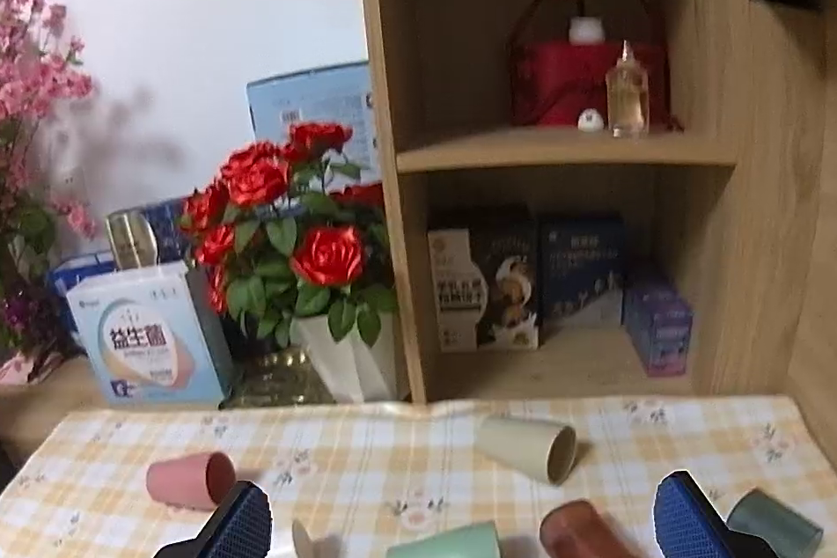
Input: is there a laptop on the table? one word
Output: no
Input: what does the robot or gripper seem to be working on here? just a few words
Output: picking up scattered cups
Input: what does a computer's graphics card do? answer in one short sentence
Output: it processes and draws the images shown on the screen.
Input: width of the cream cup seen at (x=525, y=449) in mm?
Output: About 63 mm.
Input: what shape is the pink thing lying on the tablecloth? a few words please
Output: a slightly tapered cylinder
